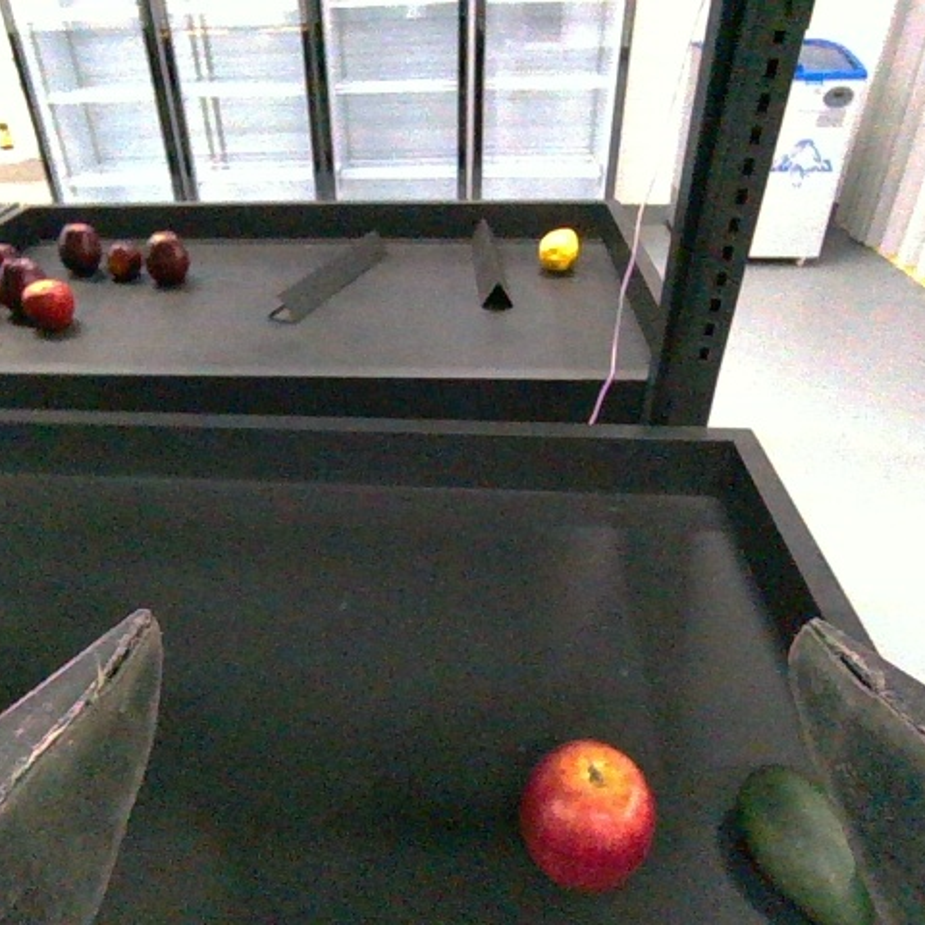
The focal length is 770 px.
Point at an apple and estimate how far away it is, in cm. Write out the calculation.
Location: (584, 816)
Opposite edges: (538, 865), (637, 766)
Apparent size = √((637 - 538)² + (865 - 766)²) = 140 px
True size ≈ 8.5 cm
Distance = focal length · true size / apparent size = 770 · 8.5 / 140 = 46.8 cm
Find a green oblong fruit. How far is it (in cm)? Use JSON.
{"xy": [804, 845], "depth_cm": 44.4}
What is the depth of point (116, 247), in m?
1.365
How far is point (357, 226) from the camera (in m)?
1.514
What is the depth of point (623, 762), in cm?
47.4
